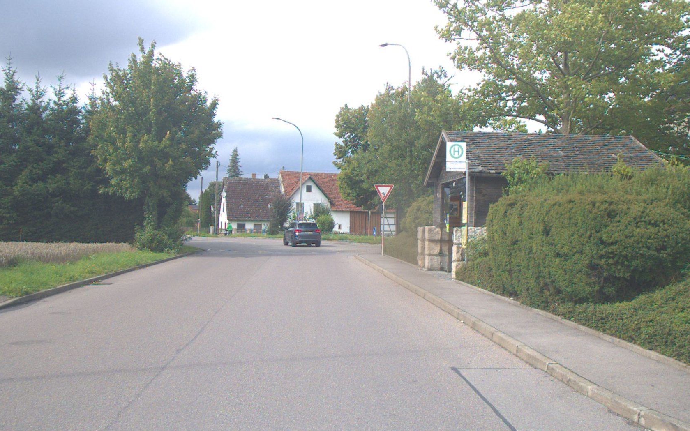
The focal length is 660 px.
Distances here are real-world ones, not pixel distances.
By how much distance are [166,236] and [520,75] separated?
17277mm

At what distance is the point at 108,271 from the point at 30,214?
17.0 m

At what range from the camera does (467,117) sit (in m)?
24.9

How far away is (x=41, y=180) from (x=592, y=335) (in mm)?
32438

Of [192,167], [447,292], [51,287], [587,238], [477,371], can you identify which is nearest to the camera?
[477,371]

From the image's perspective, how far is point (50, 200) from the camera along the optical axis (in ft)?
110

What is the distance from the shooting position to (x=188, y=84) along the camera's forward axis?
110 feet

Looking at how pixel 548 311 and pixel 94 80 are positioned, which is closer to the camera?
pixel 548 311

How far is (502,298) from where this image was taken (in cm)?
1240

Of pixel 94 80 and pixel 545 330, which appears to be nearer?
pixel 545 330

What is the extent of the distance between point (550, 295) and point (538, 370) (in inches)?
137

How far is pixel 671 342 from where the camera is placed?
22.8 feet

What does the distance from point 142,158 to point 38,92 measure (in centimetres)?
931

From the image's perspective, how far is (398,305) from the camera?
493 inches

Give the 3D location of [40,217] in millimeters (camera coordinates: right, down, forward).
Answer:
(-15371, 74, 33396)

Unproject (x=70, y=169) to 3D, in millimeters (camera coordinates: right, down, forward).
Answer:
(-14003, -2232, 33788)

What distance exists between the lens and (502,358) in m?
7.61

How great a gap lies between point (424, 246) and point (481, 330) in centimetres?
1127

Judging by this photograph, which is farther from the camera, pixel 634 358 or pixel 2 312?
pixel 2 312

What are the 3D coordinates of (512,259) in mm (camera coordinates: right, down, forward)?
(2978, 744, 11800)

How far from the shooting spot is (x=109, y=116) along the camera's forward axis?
32.8 m

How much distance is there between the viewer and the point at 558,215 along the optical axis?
9560mm

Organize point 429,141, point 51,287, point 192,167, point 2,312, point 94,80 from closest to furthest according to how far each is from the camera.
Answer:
point 2,312 → point 51,287 → point 429,141 → point 192,167 → point 94,80
